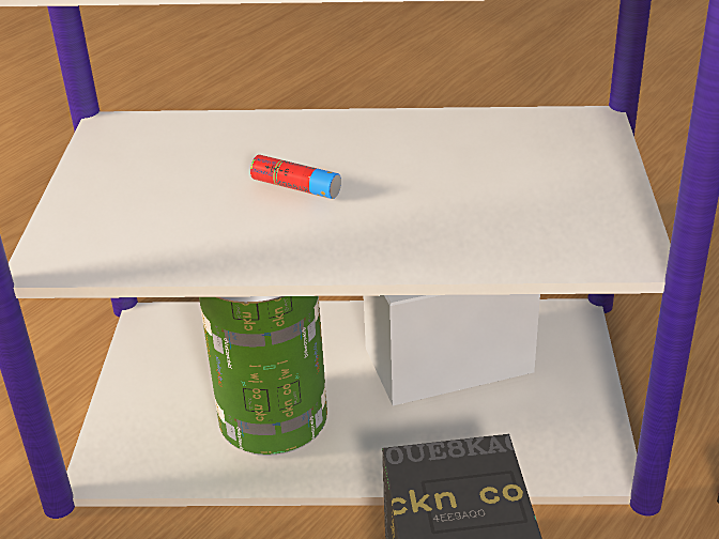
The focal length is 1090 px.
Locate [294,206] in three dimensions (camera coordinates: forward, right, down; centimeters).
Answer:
(58.7, -3.5, -3.4)

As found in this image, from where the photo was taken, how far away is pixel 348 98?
1027 millimetres

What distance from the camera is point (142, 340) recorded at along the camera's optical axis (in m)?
0.738

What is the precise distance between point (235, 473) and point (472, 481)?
16.1 cm

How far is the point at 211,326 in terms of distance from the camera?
0.598 m

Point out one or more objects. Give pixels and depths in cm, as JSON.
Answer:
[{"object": "battery", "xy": [295, 176], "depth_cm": 59.0}, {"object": "can", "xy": [266, 370], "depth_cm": 60.2}]

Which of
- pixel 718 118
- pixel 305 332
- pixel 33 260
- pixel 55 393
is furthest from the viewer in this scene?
pixel 55 393

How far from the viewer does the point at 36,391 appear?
1.875 feet

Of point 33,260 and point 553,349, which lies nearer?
point 33,260

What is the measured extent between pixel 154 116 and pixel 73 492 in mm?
230

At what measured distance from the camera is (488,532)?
51.2cm

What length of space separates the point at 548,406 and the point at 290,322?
0.599 feet

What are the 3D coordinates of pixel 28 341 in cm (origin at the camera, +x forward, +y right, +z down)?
(55.7, -16.7, 3.7)

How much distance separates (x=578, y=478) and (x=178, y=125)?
31.7cm

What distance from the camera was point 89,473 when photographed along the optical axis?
641 millimetres

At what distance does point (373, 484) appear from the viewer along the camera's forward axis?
2.047 feet

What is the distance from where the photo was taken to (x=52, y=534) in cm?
61.3
